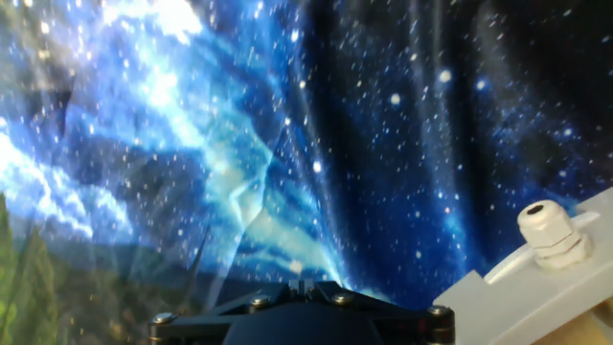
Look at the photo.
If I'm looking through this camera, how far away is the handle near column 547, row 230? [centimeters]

24.3 cm

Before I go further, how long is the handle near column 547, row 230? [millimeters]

38 mm

